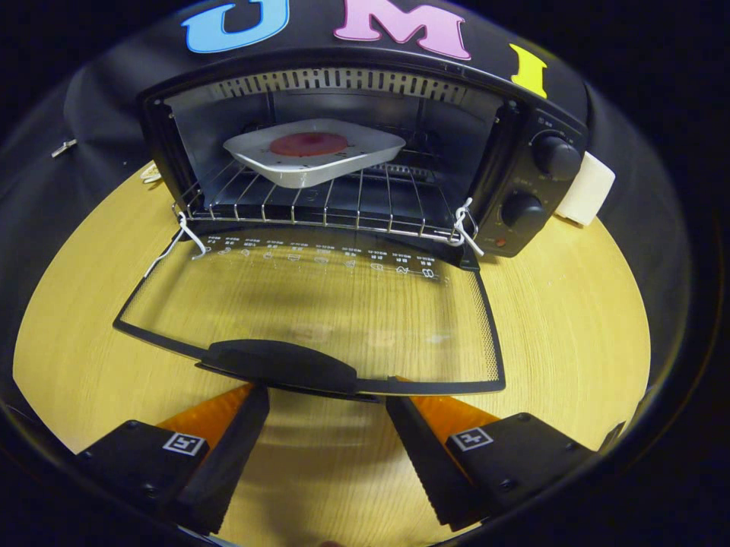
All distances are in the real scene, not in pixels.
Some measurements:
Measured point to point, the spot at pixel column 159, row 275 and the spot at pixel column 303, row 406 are 204 millimeters apart.
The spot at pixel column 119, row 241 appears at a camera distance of 218 millimeters.
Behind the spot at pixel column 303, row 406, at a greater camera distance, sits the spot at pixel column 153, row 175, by 173 millimeters.
